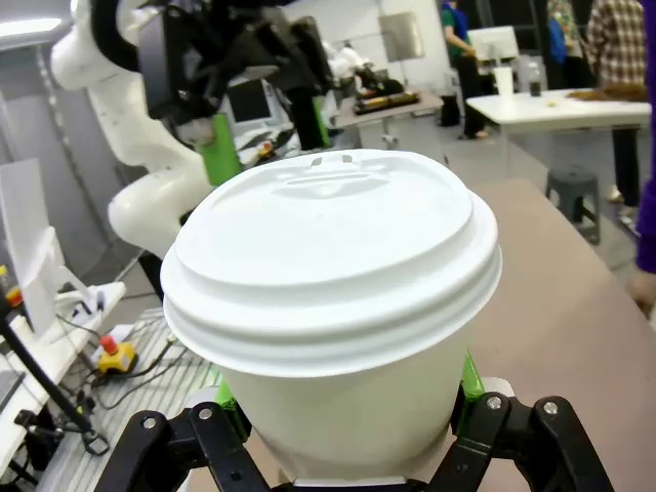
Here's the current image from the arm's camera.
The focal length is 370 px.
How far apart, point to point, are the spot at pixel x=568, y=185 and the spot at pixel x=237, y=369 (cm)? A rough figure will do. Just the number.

220

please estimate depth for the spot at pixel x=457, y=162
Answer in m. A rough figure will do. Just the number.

3.20

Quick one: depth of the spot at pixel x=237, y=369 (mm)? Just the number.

70

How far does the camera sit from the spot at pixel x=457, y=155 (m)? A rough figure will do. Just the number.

3.38

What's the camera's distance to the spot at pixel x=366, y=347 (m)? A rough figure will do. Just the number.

0.07

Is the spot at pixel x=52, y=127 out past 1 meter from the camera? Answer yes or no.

yes

